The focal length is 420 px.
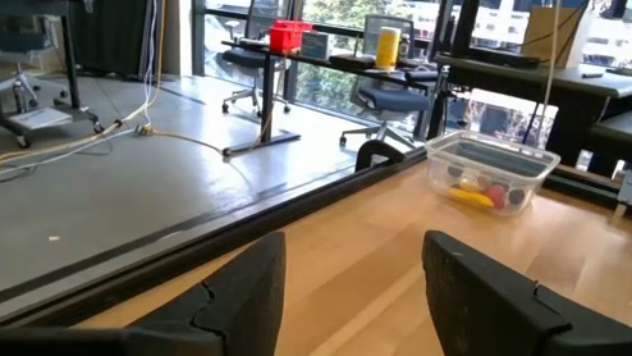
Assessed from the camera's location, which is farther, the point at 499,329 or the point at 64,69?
the point at 64,69

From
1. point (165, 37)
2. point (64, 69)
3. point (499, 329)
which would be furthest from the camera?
point (165, 37)

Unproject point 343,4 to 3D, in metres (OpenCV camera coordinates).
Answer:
(0.245, -1.539, 3.677)

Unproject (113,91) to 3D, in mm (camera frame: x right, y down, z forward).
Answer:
(-2047, -872, 4179)

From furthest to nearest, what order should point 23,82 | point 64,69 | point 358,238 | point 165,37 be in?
point 165,37, point 64,69, point 23,82, point 358,238

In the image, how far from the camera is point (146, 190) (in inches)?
93.89

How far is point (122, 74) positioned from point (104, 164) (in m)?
2.40

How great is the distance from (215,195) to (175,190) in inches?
9.30

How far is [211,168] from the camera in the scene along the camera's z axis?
2775 mm

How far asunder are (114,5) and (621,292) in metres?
5.01

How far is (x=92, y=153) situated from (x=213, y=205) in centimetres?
108.7

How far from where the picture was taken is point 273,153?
3166 millimetres

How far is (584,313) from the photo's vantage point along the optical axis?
0.208ft

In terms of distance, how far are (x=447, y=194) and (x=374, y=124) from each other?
3.34 m

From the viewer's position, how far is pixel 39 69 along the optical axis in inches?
147.45

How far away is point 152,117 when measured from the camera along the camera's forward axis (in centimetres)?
362.5

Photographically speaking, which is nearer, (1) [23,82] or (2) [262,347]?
(2) [262,347]

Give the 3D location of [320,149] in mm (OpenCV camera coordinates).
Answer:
(37, -234, 3379)

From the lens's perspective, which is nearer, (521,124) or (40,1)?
(521,124)

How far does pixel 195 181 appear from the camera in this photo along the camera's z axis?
257.5 cm

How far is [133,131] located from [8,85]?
1.04 metres

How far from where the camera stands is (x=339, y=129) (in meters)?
3.90

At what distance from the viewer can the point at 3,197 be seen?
6.882ft
